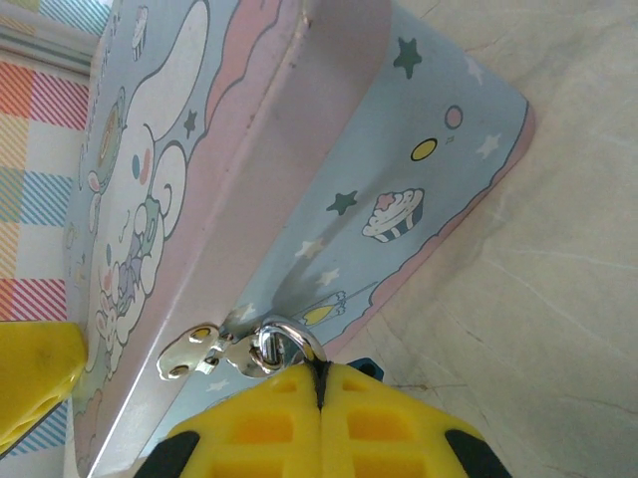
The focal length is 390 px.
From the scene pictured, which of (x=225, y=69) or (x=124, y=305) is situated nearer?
(x=225, y=69)

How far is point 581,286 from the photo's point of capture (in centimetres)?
8.8

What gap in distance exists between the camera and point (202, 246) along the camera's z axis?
2.84 inches

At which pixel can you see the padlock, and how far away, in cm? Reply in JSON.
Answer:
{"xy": [284, 345], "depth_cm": 10.4}

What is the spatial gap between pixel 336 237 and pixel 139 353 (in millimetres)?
55

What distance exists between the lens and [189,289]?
79 mm

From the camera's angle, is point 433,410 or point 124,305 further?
point 124,305

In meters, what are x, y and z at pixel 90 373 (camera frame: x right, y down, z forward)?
(-0.079, 0.047, 0.136)

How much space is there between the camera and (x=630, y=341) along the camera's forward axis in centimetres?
8.1

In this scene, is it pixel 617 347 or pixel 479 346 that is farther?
pixel 479 346

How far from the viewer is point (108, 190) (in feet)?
0.416

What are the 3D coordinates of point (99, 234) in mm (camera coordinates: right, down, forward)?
(-74, -2, 134)

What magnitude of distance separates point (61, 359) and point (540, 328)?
0.512 ft

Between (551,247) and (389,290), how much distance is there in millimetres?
48

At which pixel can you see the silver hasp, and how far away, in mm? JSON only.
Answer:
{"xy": [194, 354], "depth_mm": 96}

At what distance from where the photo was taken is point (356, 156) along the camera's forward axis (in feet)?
0.237

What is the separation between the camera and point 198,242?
0.236 ft

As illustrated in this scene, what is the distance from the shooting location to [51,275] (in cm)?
63.3

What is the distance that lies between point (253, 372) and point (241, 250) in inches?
2.02
